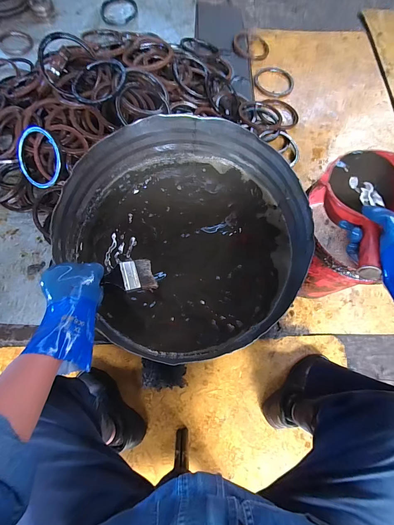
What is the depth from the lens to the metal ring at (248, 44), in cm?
137.3
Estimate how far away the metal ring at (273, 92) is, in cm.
132.1
